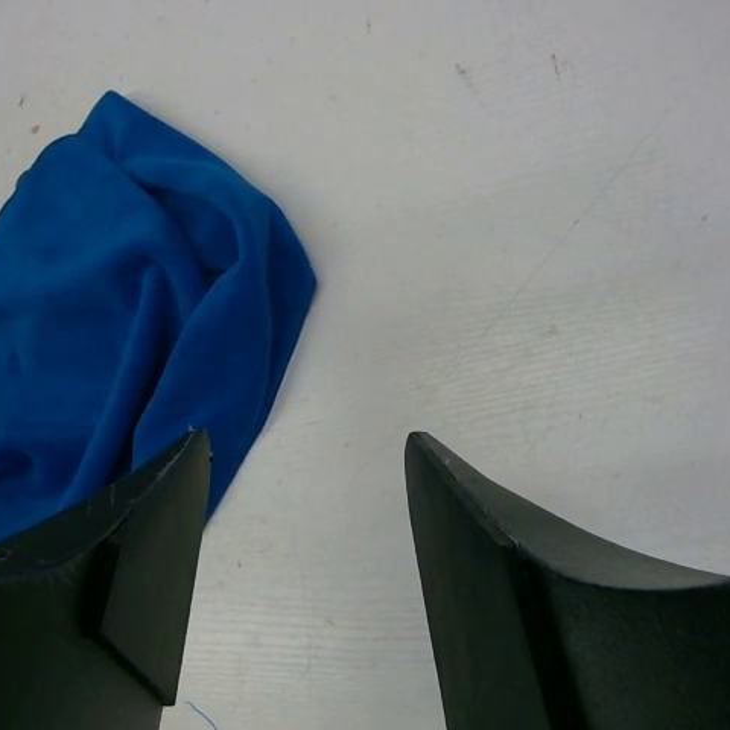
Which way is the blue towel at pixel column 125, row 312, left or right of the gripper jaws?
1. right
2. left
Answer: 2.
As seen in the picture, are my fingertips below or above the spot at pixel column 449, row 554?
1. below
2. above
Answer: 2.
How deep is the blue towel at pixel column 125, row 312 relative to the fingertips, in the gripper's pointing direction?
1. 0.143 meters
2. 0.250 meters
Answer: 1.
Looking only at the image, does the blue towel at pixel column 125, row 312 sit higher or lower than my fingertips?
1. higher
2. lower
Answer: 1.
